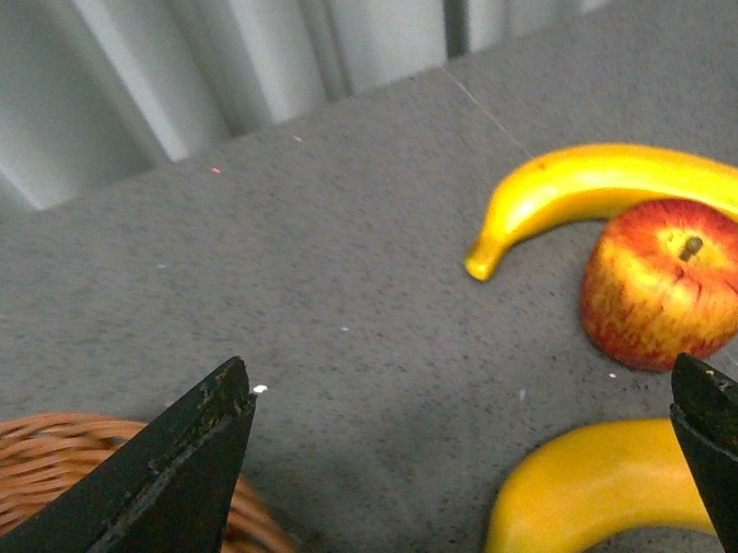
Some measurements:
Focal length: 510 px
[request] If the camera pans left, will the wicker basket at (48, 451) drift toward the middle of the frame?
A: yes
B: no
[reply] A: yes
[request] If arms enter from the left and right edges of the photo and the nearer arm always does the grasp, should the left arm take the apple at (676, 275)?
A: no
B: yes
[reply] A: no
